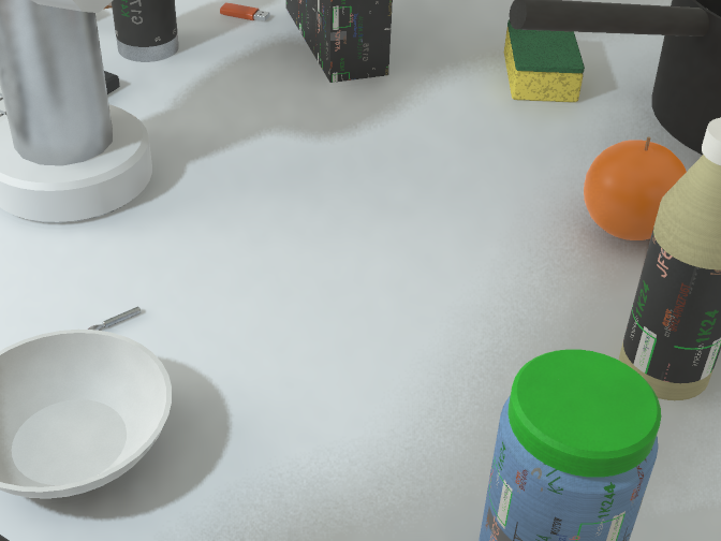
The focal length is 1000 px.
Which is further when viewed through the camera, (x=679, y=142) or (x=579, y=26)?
(x=679, y=142)

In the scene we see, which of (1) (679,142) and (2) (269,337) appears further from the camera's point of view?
(1) (679,142)

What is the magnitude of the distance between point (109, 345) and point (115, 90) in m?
0.35

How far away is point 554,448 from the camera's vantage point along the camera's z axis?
0.39m

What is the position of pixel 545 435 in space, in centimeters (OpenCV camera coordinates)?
(7.2, 6.4, 39.1)

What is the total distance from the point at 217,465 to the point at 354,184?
0.29 metres

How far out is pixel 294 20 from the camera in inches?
38.78

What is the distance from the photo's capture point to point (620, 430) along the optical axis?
39.3 cm

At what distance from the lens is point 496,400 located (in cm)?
60.4

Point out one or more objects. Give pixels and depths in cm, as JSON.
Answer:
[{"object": "bottle", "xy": [697, 263], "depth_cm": 54.3}, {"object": "sponge", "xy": [543, 64], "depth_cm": 86.2}, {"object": "bowl", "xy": [59, 412], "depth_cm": 58.1}, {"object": "jar", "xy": [572, 451], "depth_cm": 38.6}]

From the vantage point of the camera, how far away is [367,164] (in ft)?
2.62

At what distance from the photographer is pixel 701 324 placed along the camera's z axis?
0.57 meters

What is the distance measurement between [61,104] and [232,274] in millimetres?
166

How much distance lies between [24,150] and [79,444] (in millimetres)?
256

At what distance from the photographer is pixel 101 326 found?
640 millimetres

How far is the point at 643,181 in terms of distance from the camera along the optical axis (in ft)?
2.25

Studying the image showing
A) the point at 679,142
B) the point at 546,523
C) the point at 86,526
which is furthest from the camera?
the point at 679,142

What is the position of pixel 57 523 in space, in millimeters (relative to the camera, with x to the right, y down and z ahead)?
(-159, 132, 527)
